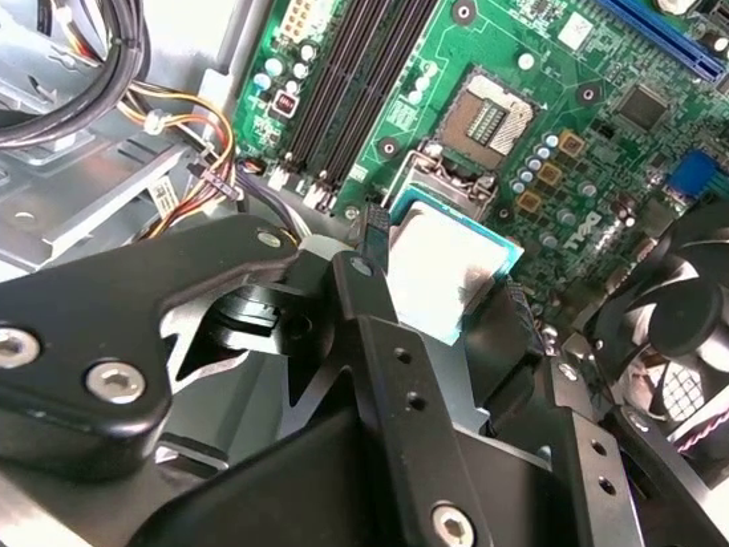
Question: If the empty cpu socket seen at [495, 118] were turned to face the black fan seen at [688, 324], would it be facing to the right or left in the photo?
Answer: right

Question: Pushing the black fan seen at [688, 324] away from the empty cpu socket seen at [495, 118]: right or left, camera view?
Answer: right

